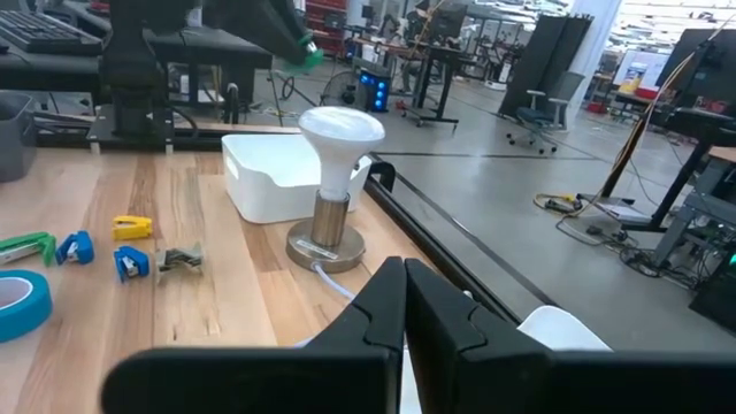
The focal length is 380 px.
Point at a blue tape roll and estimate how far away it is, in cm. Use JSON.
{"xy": [27, 305], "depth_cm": 29.1}
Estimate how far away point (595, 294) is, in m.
2.126
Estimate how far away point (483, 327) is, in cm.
6.4
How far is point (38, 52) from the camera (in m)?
0.816
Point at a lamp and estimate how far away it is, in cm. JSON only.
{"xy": [343, 132], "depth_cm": 37.7}
